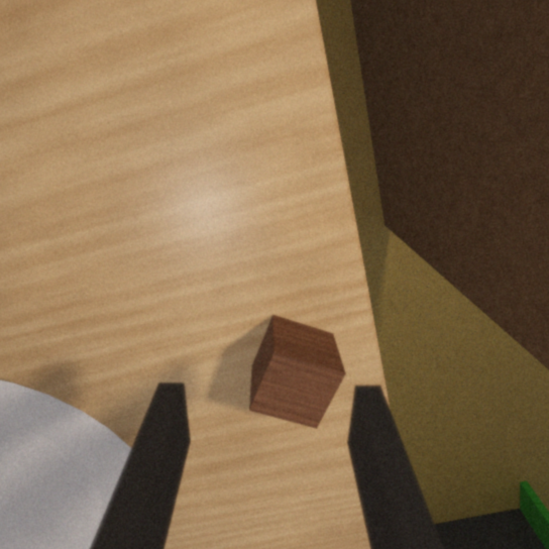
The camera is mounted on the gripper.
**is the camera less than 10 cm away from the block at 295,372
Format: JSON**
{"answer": false}

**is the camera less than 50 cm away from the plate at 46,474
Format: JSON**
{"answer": true}

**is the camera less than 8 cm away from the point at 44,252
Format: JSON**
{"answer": false}

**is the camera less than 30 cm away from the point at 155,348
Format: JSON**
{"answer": true}

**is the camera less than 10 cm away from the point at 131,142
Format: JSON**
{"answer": false}

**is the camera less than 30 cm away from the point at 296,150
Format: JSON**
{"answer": true}

